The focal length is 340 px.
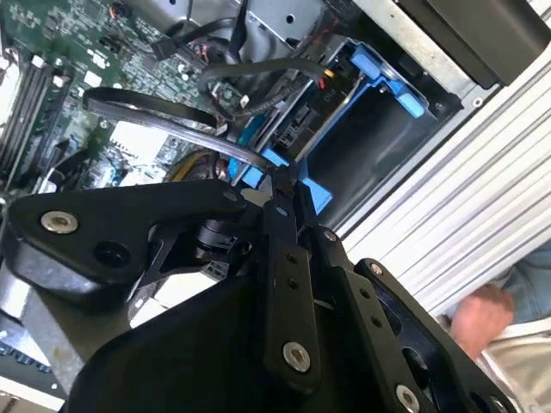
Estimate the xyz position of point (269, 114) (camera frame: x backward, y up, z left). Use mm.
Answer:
(-236, 63, 4)

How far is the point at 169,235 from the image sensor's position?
91mm

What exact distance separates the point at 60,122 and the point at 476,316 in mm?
683

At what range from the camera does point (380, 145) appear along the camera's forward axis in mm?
236

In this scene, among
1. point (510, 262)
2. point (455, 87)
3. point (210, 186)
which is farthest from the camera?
point (510, 262)

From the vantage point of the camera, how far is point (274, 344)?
6.4cm

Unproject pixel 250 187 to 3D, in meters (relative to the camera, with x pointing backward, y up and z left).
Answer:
(-0.215, 0.012, 0.015)

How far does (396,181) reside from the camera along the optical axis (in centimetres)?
19.4

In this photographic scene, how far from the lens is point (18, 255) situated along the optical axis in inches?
2.47

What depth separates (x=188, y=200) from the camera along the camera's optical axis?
0.096 metres

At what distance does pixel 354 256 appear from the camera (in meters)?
0.428

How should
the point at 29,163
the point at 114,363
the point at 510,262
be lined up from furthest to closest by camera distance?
the point at 510,262
the point at 29,163
the point at 114,363

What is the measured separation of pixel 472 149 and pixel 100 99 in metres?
0.351

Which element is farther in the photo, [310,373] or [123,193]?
[123,193]

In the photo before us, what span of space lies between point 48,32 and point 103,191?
0.302 meters

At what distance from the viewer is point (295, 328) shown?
7.0 cm

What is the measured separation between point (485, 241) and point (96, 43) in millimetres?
467

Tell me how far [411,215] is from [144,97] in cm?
32.9

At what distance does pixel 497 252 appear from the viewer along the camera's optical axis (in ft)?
1.363

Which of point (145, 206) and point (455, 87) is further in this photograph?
point (455, 87)

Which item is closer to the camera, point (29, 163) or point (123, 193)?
point (123, 193)

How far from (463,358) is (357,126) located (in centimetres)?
23.0

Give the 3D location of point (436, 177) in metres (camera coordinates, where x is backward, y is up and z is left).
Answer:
(-0.371, 0.031, -0.177)
